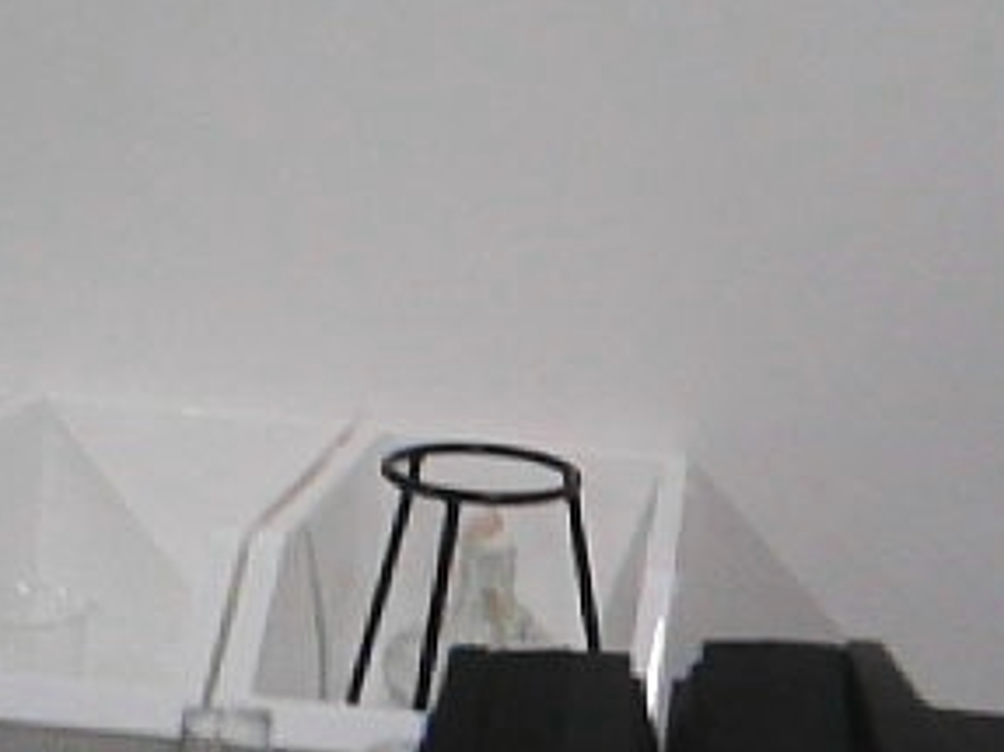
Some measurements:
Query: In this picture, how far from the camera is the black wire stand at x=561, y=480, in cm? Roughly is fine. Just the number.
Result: 73
